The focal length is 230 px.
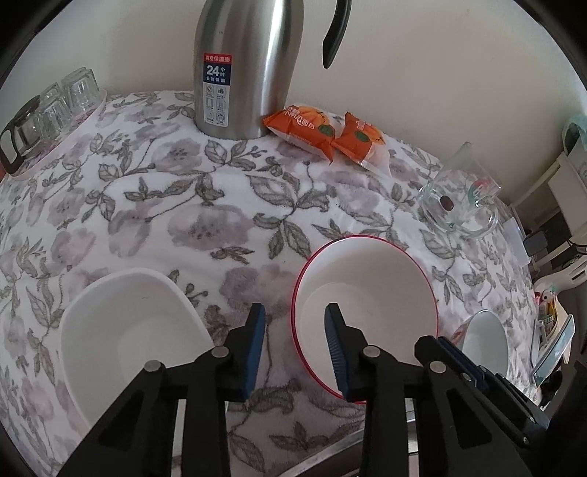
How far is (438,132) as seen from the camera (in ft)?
1.126

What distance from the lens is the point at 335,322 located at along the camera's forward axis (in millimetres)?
101

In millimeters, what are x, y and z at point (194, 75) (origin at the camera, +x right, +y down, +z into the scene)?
(-117, -212, 187)

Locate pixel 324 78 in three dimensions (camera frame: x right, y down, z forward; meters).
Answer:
(0.054, -0.295, 0.296)

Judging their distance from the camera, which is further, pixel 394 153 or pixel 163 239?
pixel 394 153

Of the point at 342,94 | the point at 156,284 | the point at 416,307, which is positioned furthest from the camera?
the point at 342,94

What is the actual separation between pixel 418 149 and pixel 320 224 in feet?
1.019

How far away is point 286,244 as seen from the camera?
20.6 cm

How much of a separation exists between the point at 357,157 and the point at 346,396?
10.35 inches

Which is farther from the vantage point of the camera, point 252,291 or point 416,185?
point 416,185

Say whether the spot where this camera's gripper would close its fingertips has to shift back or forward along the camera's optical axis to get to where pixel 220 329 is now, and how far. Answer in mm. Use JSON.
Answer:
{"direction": "forward", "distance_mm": 33}

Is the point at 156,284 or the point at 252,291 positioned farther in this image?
the point at 252,291

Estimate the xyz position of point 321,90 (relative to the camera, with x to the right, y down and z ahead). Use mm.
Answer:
(51, -282, 317)

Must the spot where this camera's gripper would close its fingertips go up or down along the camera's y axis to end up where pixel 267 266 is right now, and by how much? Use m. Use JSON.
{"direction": "up", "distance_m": 0.023}

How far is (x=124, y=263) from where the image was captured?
0.163 m

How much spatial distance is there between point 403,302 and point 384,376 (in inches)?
4.65

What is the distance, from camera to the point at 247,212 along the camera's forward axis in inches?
8.32

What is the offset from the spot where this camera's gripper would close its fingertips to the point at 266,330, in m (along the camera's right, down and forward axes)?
(-0.020, 0.027, 0.042)

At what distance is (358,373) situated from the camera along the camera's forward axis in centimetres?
7.0

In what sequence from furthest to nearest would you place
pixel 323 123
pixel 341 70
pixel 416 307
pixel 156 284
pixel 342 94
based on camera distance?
pixel 342 94 > pixel 341 70 > pixel 323 123 > pixel 416 307 > pixel 156 284

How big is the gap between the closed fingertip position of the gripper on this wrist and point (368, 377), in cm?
6.9

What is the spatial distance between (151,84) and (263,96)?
0.298 metres

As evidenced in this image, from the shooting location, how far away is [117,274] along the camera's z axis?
0.105 m

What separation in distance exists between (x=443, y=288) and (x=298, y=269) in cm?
18.3

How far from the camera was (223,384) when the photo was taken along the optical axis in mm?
64

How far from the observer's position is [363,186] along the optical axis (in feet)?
0.854

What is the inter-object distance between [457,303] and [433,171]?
248 mm
